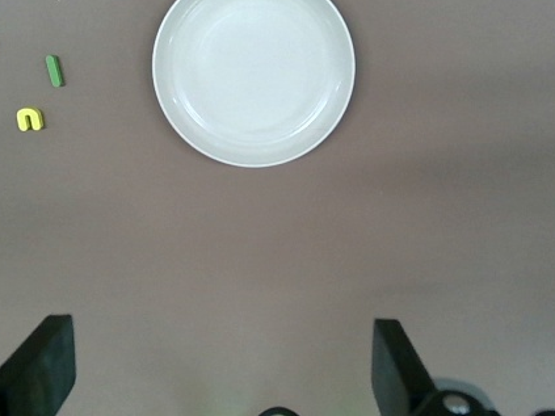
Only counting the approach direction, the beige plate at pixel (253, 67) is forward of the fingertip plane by 36.8 cm.
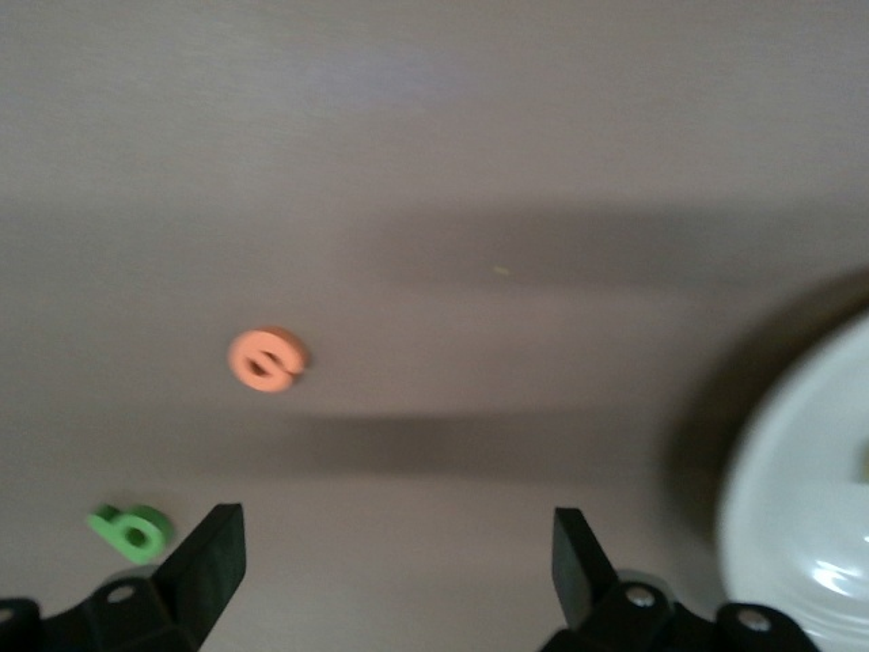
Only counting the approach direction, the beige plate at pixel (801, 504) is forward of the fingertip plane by 5.6 cm.
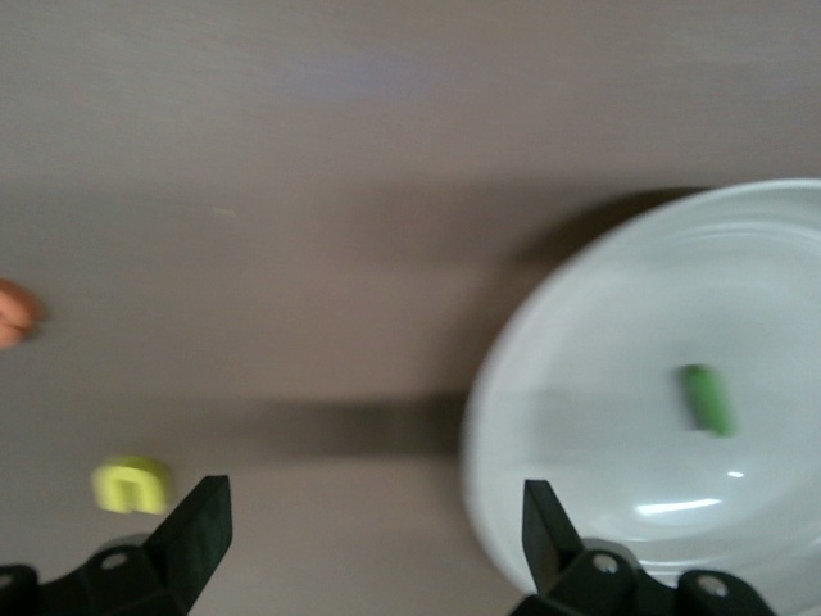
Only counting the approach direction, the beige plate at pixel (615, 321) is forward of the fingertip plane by 3.0 cm.
